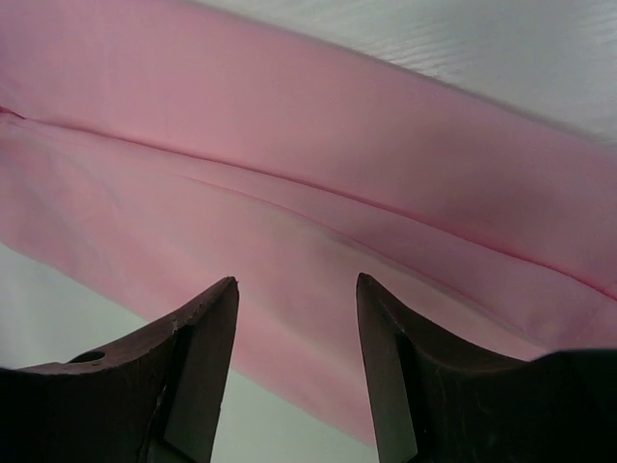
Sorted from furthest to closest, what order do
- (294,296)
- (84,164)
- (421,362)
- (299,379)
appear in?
1. (84,164)
2. (299,379)
3. (294,296)
4. (421,362)

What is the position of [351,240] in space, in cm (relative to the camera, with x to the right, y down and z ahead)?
(1.9, 0.3, 17.4)

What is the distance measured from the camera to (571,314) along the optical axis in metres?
0.141

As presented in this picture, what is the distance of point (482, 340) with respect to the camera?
0.528 ft

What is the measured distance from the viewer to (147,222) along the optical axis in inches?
9.67

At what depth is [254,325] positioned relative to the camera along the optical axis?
0.233 m

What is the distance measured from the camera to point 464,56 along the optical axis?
0.125 meters

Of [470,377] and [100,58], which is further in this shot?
[100,58]

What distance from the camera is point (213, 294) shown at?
12.0 centimetres

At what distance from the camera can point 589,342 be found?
0.464 feet

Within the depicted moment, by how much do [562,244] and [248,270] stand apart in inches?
5.94

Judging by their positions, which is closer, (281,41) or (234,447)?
(281,41)

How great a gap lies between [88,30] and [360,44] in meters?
0.161

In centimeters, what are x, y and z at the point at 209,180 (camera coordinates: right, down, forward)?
(-5.4, -2.8, 20.3)

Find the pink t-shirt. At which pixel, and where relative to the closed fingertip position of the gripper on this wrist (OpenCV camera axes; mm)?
(290, 155), offset (-4, -55, 24)

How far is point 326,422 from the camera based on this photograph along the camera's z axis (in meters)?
0.237

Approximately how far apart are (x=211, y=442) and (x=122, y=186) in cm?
18.8
